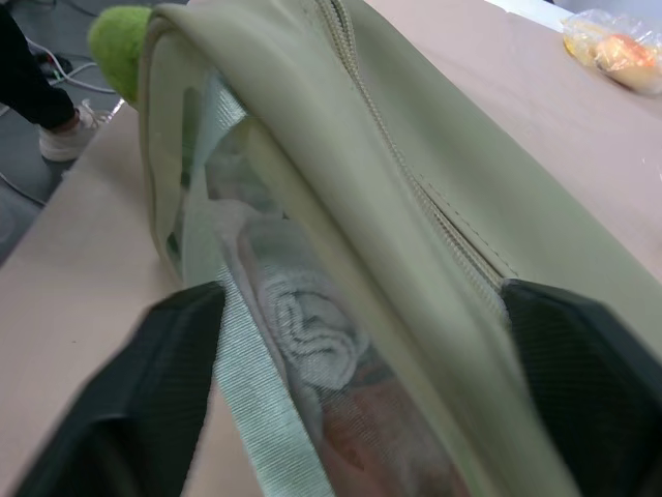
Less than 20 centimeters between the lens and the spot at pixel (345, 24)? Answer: Yes
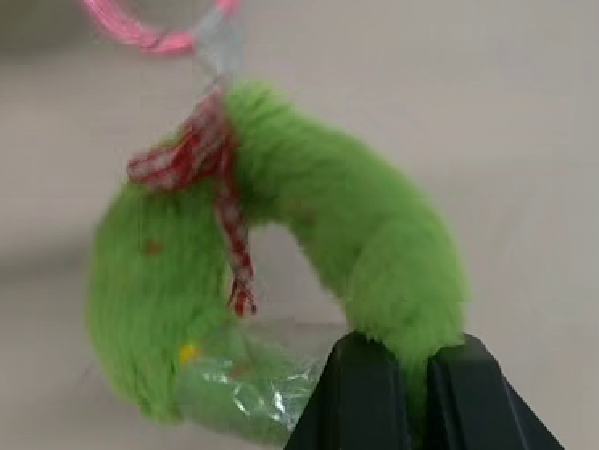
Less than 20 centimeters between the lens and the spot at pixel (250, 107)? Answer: Yes
